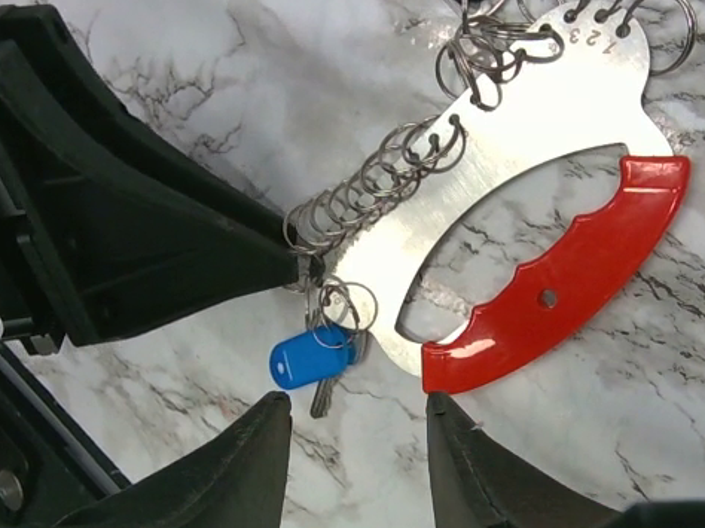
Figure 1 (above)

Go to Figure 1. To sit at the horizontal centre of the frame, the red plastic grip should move left.
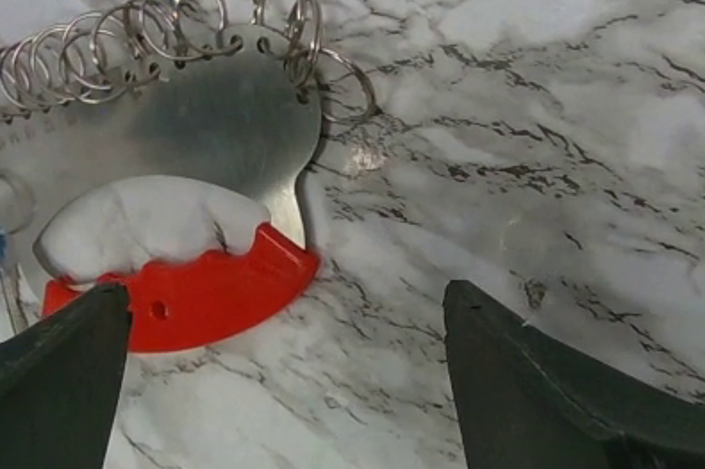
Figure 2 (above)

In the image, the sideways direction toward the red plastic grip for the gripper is left.
